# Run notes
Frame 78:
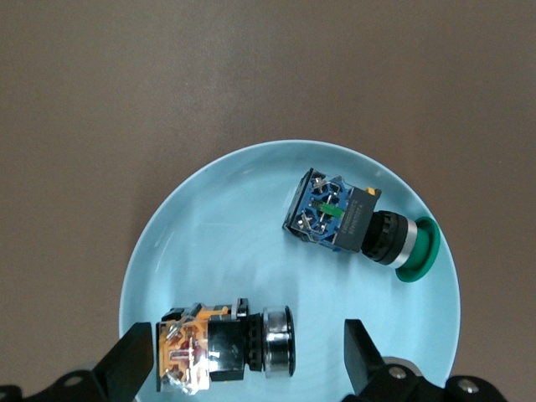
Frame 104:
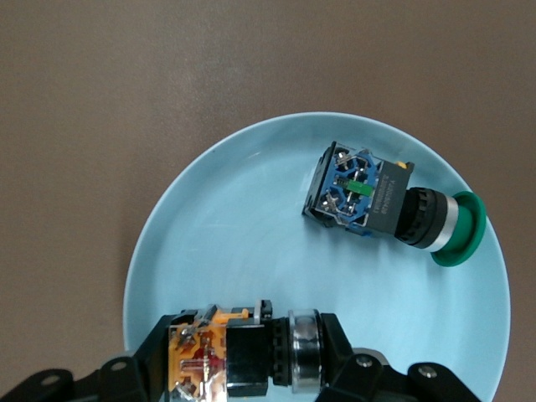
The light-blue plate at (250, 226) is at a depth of 167 millimeters.
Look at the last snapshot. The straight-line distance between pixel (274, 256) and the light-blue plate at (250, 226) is 20 millimeters.
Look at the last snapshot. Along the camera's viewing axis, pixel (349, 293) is 171 millimeters out.
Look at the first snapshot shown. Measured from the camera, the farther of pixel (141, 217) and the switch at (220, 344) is pixel (141, 217).
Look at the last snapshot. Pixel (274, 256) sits 168 millimeters from the camera.
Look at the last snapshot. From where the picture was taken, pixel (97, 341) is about 156 millimeters away.
